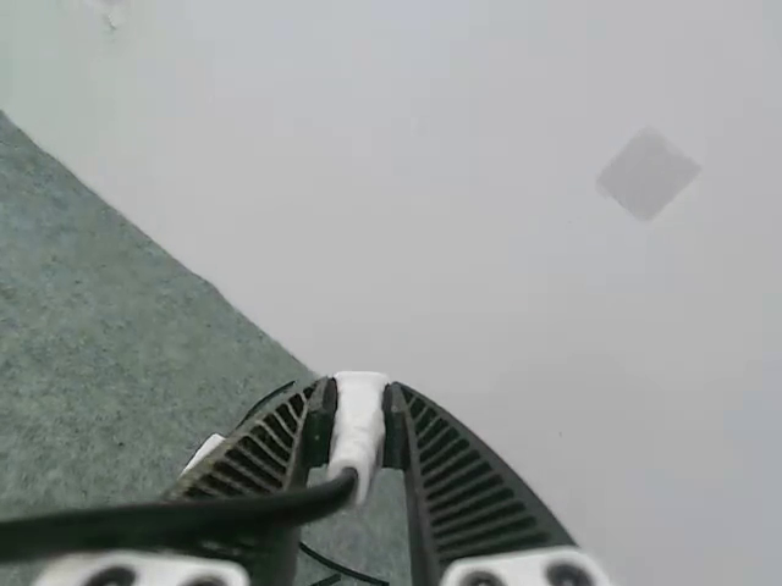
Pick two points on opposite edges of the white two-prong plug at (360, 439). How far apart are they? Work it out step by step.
True size ~ 1.1 cm
Opposite edges: (332, 437), (383, 441)
Size in the image = sqrt((383 - 332)**2 + (441 - 437)**2) = 51 px
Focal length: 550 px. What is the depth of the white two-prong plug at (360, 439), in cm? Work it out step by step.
Depth = focal length * true size / size in the image = 550 * 1.1 / 51 = 11.9 cm
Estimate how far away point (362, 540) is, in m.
0.47
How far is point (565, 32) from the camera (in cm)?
45.2
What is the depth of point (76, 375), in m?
0.45
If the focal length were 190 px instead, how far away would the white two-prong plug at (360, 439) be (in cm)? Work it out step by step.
Depth = focal length * true size / size in the image = 190 * 1.1 / 51 = 4.1 cm
